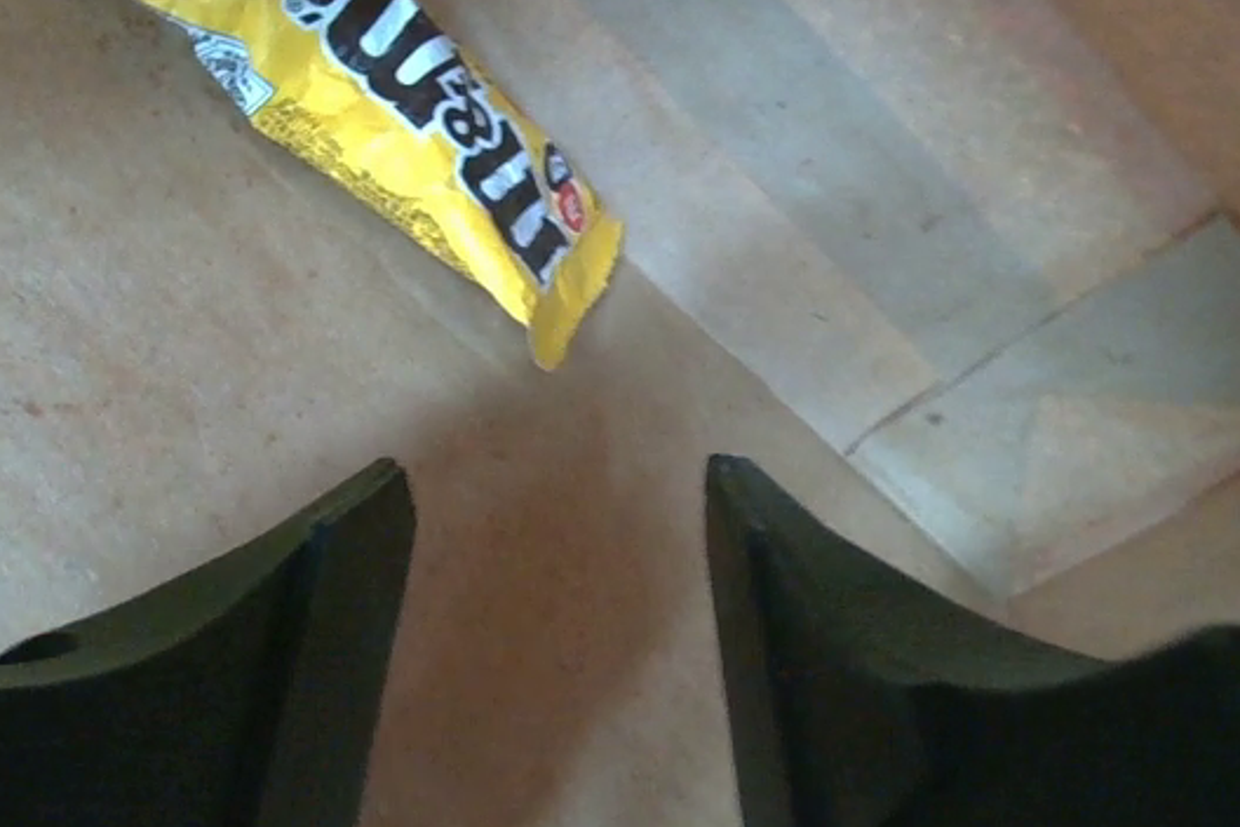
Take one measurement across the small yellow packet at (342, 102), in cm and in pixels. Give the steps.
Actual size ≈ 4.0 cm
Opposite edges: (301, 154), (418, 8)
Apparent size = √((418 − 301)² + (154 − 8)²) = 187 px
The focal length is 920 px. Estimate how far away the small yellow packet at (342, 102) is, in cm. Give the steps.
Distance = focal length × actual size / apparent size = 920 × 4.0 / 187 = 19.7 cm
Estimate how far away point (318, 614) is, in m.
0.100
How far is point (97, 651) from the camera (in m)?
0.072
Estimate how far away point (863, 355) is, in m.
0.264
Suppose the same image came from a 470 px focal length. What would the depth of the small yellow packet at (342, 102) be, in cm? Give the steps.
Distance = focal length × actual size / apparent size = 470 × 4.0 / 187 = 10.1 cm
